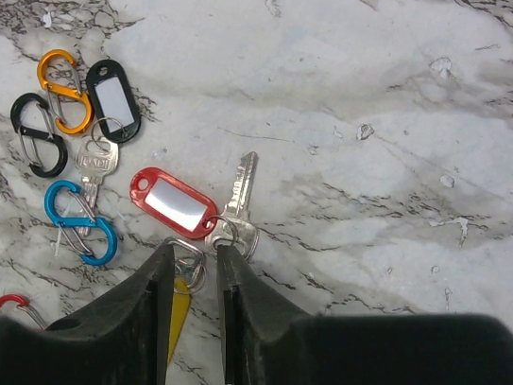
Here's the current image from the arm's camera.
Is the blue S-shaped carabiner at column 66, row 222's pixel column index in the image higher than the yellow tag at column 182, row 308's? -> No
Would moving the gripper rightward in the image take it from the blue S-shaped carabiner at column 66, row 222 toward the yellow tag at column 182, row 308? -> Yes
A caption banner slides in from one edge of the photo. From which edge, top or bottom, must it come to cover the yellow tag at column 182, row 308 before the blue S-shaped carabiner at column 66, row 222? -> Bottom
